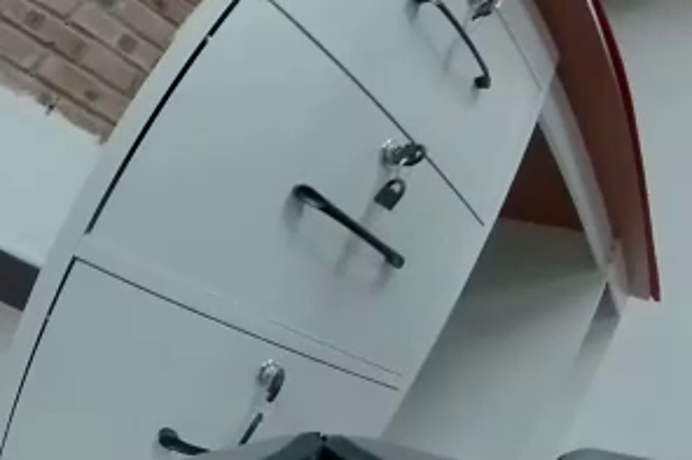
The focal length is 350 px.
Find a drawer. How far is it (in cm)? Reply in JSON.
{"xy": [263, 115], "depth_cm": 20.1}
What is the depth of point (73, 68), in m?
0.549
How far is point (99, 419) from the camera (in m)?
0.191
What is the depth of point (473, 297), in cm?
85.4
